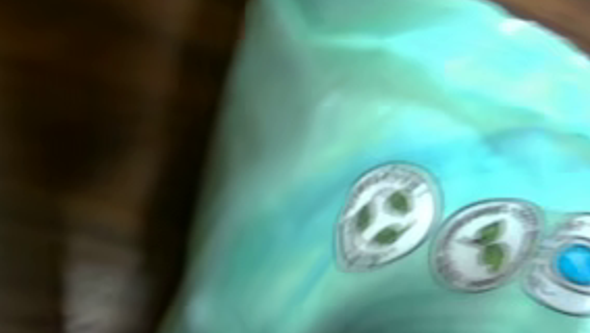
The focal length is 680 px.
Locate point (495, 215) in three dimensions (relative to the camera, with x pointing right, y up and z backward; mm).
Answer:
(26, -6, -90)

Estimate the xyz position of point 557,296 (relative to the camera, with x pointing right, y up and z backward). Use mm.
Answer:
(35, -17, -93)

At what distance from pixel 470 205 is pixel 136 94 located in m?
0.047

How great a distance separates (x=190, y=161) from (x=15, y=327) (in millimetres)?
36

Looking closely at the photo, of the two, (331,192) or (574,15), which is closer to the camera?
(331,192)

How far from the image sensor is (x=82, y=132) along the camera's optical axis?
3.57 inches

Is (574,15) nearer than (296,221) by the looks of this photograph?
No

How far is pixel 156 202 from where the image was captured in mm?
98

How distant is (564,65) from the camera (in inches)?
3.91

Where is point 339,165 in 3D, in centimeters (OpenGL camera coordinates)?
(0.5, 0.0, -8.5)

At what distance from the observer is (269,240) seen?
8.6cm

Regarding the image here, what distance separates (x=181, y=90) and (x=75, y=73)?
1.5cm

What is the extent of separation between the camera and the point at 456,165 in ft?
0.290

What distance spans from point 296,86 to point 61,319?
0.168ft

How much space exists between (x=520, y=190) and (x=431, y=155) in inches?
0.53

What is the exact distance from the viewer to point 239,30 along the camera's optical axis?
9.2cm

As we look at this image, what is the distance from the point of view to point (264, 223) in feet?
0.281

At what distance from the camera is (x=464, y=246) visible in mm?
89

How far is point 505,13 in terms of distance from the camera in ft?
0.335

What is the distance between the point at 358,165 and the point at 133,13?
35 millimetres
